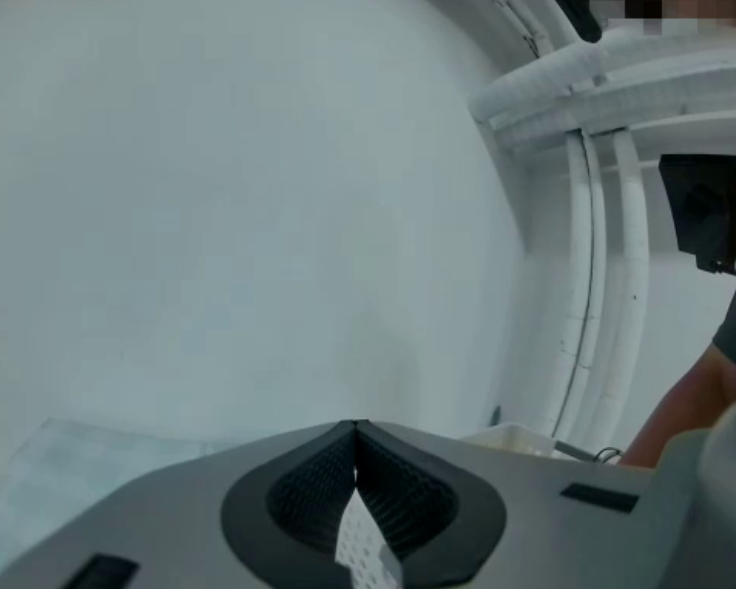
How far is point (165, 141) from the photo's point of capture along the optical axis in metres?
0.331

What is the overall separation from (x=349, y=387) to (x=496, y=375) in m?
0.768

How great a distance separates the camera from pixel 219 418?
1.386 ft

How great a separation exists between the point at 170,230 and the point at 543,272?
1.380 metres

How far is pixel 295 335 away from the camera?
1.660 feet

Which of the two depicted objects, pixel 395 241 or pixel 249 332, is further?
pixel 395 241

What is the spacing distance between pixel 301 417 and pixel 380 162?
0.698 metres

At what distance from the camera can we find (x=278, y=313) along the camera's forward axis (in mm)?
484

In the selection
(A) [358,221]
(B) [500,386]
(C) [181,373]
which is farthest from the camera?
(B) [500,386]

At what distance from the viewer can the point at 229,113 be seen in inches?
15.32

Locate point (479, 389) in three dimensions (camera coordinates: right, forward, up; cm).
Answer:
(48.3, 91.3, -40.4)

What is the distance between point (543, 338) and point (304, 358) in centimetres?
106.2

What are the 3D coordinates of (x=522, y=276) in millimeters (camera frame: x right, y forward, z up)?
(756, 1038, 93)

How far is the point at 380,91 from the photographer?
576 millimetres

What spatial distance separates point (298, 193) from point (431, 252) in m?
0.419

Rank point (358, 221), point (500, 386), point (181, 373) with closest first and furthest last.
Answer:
point (181, 373), point (358, 221), point (500, 386)

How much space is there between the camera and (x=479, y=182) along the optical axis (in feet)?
2.700

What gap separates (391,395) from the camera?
661 mm

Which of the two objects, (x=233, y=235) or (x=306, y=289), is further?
(x=306, y=289)

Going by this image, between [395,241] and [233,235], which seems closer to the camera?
[233,235]

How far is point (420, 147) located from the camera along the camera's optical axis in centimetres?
66.2

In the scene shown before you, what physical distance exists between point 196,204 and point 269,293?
0.238 metres

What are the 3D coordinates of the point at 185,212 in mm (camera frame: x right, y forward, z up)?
(-354, 372, 167)
